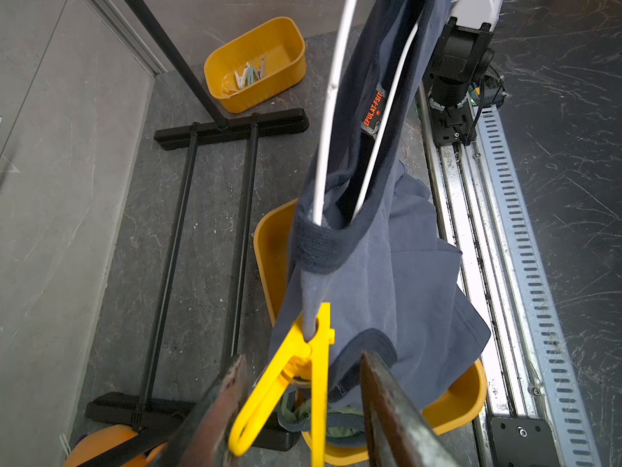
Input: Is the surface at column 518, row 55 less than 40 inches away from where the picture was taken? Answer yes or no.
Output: yes
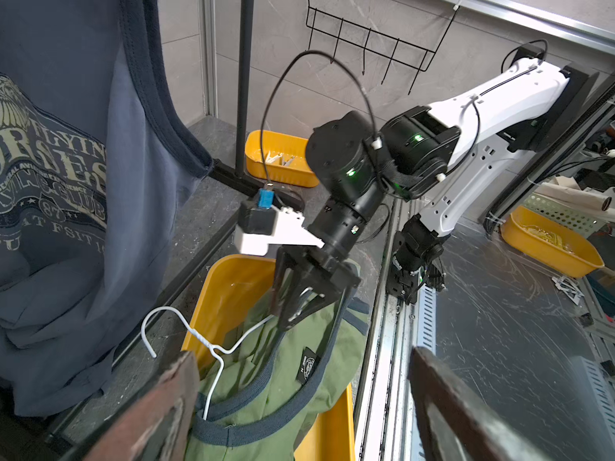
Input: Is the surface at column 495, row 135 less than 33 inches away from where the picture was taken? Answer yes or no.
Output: yes
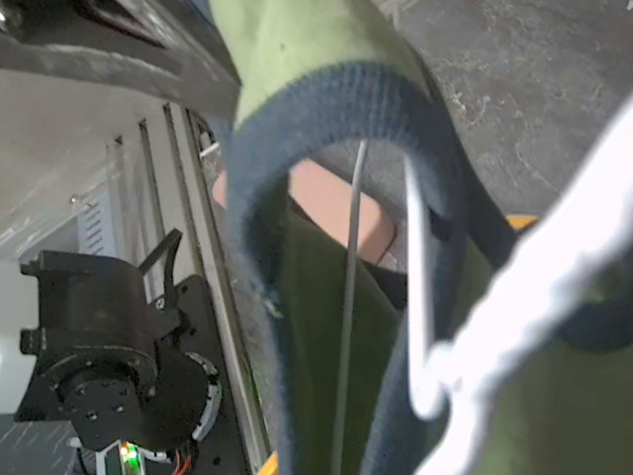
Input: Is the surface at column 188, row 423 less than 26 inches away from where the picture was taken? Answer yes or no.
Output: yes
